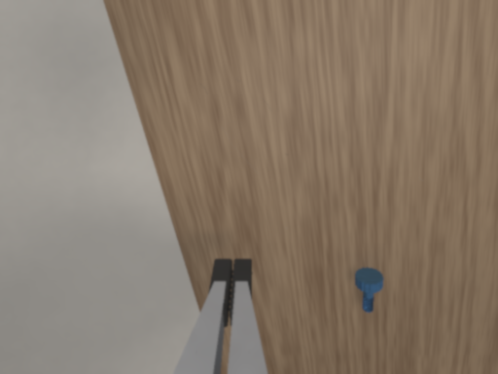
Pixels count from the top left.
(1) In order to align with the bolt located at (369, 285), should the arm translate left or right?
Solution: Right.
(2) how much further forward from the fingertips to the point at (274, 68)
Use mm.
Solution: 32 mm.
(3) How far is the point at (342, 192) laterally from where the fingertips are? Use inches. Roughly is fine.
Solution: 2 in right.
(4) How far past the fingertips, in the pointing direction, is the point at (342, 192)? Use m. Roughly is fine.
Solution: 0.03 m.
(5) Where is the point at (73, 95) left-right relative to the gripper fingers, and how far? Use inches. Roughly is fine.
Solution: 3 in left.
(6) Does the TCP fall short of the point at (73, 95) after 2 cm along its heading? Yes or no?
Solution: Yes.
